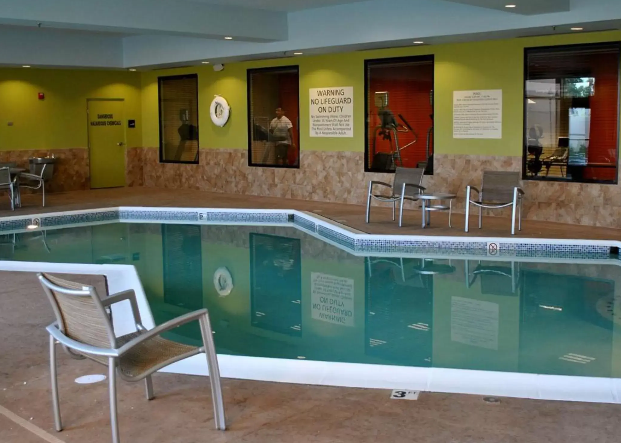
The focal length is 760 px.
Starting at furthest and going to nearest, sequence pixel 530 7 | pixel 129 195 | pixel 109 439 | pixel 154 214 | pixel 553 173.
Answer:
1. pixel 129 195
2. pixel 154 214
3. pixel 553 173
4. pixel 530 7
5. pixel 109 439

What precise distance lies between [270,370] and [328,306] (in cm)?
258

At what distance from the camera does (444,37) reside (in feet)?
33.8

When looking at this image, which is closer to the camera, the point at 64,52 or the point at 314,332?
the point at 314,332

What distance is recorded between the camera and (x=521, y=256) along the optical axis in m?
8.48

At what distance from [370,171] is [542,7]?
463 centimetres

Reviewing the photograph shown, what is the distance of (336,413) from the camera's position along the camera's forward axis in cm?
350

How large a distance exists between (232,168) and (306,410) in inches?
463

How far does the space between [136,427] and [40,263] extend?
4341 millimetres

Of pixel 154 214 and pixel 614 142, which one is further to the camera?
pixel 154 214

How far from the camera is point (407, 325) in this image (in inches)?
236

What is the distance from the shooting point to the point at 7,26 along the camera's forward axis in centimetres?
1333

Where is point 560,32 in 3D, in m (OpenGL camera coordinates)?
(3.26, 2.48, -9.66)

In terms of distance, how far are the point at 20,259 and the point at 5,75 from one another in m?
7.55

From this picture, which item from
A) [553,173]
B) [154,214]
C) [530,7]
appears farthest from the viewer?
[154,214]

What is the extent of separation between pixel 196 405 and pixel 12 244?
7128 mm

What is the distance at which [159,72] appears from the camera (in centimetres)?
1632

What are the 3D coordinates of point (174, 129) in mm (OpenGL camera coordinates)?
(-2892, 1973, -16365)

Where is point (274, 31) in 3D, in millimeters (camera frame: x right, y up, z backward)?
(-560, 3010, -11981)

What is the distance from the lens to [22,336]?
15.9ft

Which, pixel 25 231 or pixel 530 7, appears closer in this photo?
pixel 530 7

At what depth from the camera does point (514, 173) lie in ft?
31.6

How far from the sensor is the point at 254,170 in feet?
47.7
